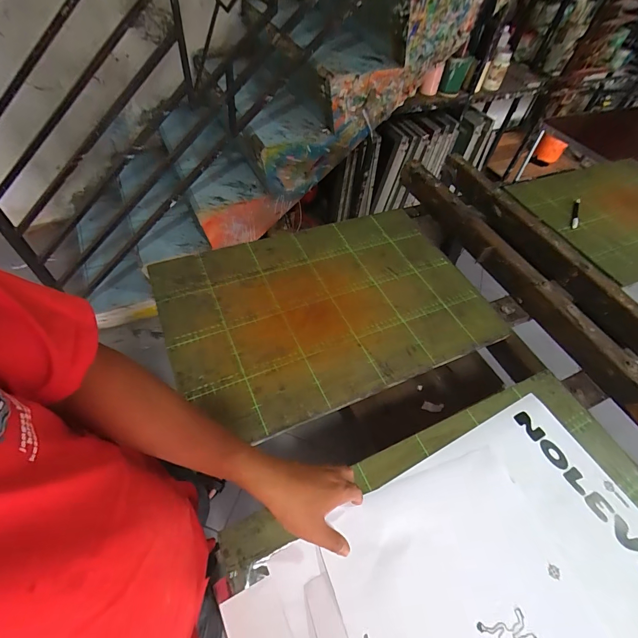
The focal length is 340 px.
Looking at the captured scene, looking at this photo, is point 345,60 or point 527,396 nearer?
point 527,396

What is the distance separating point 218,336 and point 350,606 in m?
0.409

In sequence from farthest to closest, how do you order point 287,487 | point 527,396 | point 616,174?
point 616,174 > point 527,396 > point 287,487

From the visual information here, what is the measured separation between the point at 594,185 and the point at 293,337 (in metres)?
1.018

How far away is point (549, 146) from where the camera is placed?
230.0 centimetres

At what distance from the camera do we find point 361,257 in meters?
0.720

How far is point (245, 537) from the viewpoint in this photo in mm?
419

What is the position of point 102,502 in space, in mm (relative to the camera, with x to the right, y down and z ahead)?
(-163, 138, 258)

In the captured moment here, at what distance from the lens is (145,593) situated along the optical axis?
26.7cm

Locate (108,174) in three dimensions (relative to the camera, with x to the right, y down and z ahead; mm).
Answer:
(-1113, -761, 1813)

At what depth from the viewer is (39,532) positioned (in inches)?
7.90

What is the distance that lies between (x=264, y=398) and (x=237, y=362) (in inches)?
3.02

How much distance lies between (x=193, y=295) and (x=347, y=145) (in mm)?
1046

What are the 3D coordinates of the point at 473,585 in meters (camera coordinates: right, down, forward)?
(0.185, 0.320, 0.411)

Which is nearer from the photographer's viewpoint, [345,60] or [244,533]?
[244,533]

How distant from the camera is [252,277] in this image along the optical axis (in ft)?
2.187

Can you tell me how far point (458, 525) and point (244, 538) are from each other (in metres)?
0.272

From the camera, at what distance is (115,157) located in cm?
179.9

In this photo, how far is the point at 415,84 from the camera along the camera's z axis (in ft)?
4.197

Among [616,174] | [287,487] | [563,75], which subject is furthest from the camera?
[563,75]

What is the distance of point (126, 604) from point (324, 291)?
19.96 inches

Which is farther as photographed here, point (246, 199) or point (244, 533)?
point (246, 199)

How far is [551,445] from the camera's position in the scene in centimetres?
52.3
